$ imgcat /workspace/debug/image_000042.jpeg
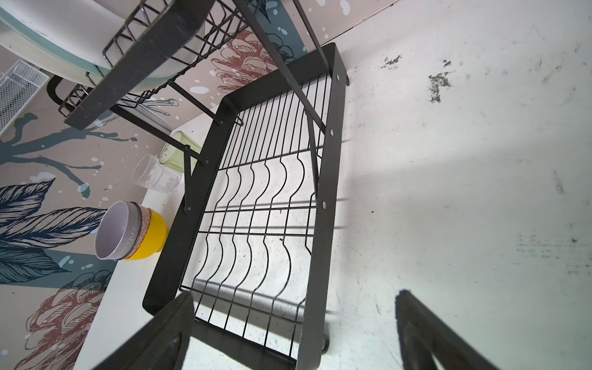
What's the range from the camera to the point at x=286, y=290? 273 mm
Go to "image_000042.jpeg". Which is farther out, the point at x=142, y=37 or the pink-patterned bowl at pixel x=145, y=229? the pink-patterned bowl at pixel x=145, y=229
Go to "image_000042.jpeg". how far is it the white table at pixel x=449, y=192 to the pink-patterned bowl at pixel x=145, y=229 534 mm
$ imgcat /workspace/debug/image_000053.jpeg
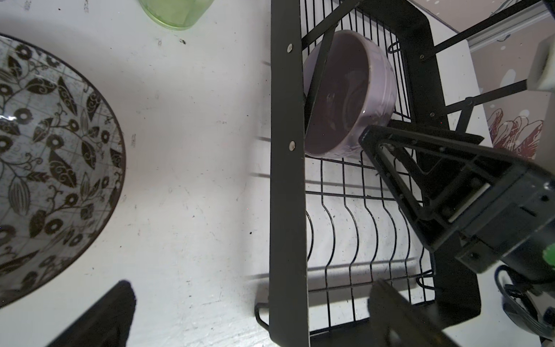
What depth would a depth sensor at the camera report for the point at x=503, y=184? 142 mm
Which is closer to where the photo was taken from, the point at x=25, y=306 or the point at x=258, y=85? the point at x=25, y=306
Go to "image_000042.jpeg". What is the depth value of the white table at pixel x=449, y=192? 219 mm
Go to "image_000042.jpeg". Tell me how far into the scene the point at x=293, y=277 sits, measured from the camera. 277 mm
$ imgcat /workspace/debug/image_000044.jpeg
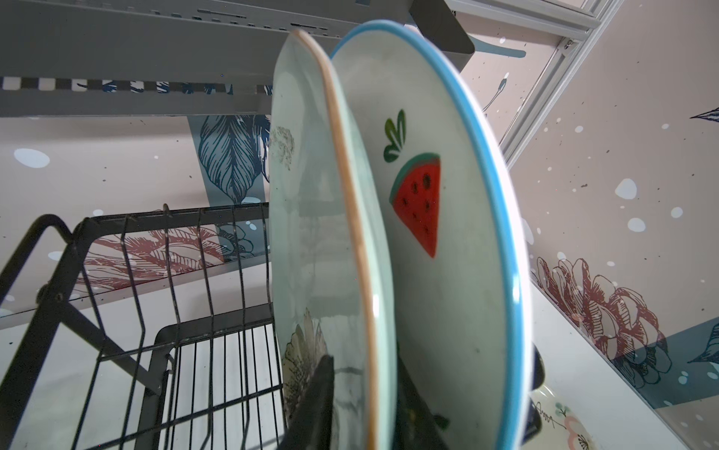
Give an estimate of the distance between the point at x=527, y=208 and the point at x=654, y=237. 216 mm
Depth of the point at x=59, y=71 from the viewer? 127 mm
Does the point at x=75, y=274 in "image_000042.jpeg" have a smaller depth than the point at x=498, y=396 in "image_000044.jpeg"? no
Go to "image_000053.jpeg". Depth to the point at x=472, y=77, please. 694 mm
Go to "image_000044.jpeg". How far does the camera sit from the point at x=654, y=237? 431 mm
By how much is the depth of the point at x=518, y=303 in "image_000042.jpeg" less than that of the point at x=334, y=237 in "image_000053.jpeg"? 137 mm
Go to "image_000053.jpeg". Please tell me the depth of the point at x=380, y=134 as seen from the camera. 181 mm
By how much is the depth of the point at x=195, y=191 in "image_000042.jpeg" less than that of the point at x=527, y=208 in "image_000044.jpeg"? 213 mm
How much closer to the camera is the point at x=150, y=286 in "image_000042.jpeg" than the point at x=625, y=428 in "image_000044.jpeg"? 65 mm
